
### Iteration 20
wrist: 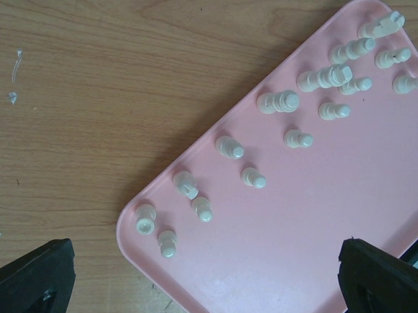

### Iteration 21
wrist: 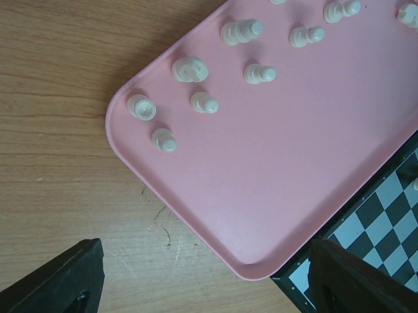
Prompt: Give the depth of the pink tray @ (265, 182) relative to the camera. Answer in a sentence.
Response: The depth is 0.263 m.

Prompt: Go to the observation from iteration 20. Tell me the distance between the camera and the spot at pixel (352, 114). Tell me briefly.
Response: About 0.266 m.

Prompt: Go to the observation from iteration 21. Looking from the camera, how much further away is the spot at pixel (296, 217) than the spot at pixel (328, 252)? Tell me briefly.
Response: by 0.205 m

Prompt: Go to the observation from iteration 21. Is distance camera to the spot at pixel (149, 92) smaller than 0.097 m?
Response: No.

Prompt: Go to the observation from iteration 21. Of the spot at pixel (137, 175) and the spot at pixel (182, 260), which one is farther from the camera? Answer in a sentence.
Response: It would be the spot at pixel (182, 260).

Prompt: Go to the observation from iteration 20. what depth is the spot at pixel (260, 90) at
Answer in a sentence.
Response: The spot at pixel (260, 90) sits about 0.242 m away.

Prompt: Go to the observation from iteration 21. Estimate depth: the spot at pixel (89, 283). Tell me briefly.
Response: Approximately 0.083 m.

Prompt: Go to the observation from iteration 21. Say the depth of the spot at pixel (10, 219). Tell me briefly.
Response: About 0.192 m.

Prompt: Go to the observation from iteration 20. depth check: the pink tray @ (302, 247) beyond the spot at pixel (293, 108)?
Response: Yes.

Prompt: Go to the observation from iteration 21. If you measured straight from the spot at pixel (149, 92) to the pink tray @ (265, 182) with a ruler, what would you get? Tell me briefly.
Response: Roughly 0.131 m in a straight line.

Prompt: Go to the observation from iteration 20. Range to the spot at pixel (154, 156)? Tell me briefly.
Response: 0.237 m, roughly.

